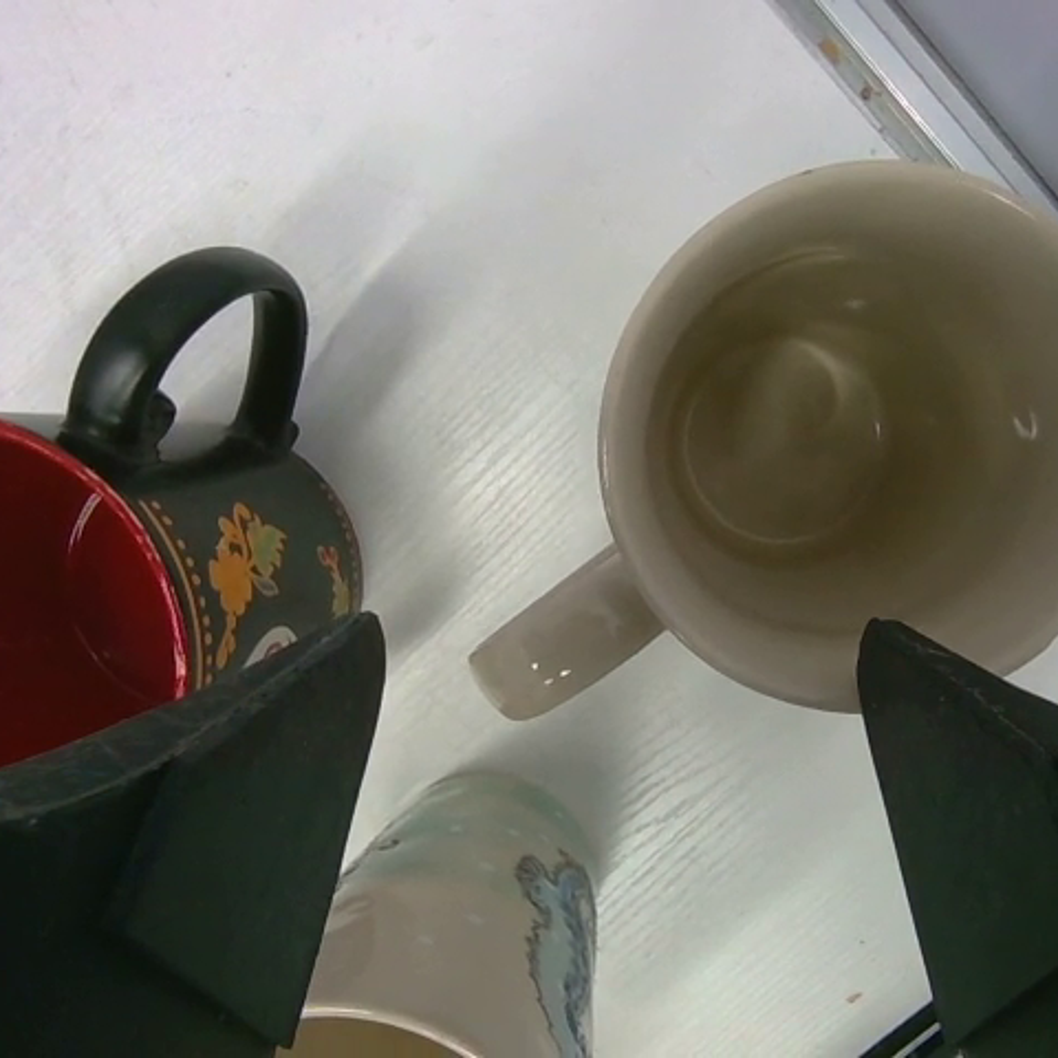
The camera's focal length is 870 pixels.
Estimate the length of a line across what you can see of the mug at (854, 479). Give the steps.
Real span ≈ 9.4 cm
Edges: (757, 689), (992, 185)
Apparent span = √((992 - 757)² + (689 - 185)²) = 556 px
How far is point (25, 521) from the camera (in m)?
0.25
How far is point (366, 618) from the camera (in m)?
0.14
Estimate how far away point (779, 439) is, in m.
0.28
